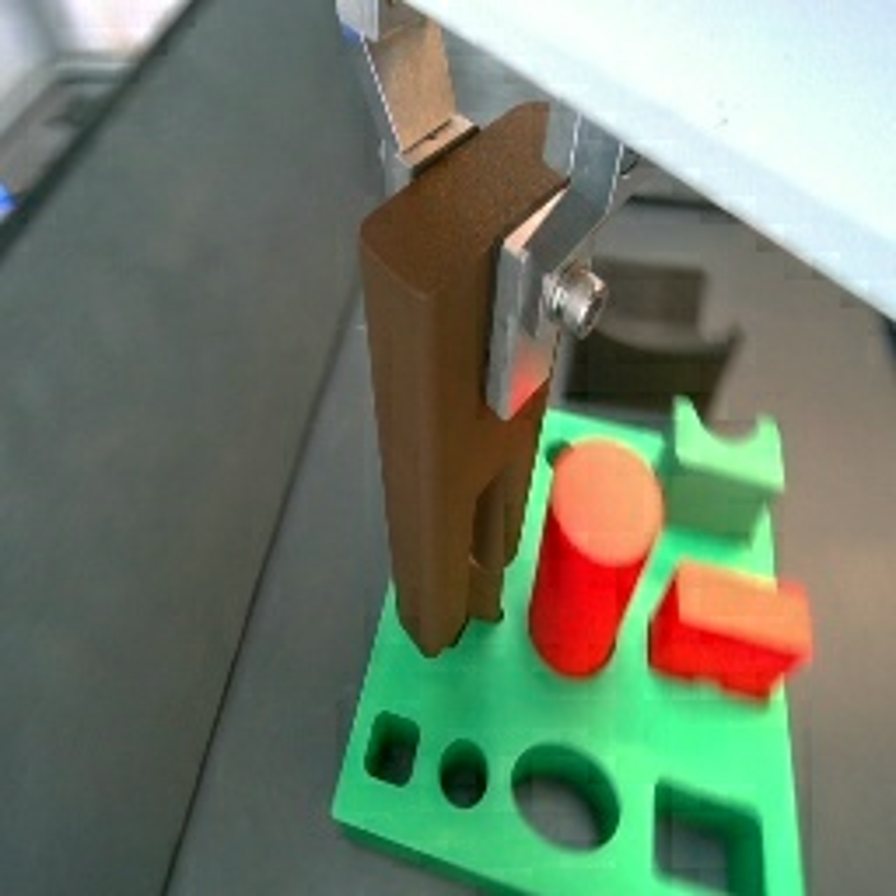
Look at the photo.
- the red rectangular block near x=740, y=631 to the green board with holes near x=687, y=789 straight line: 70mm
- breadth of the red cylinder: 46mm
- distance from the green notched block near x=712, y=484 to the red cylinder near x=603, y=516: 117mm
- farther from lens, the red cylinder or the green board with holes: The green board with holes
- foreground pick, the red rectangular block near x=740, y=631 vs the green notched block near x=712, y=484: The red rectangular block
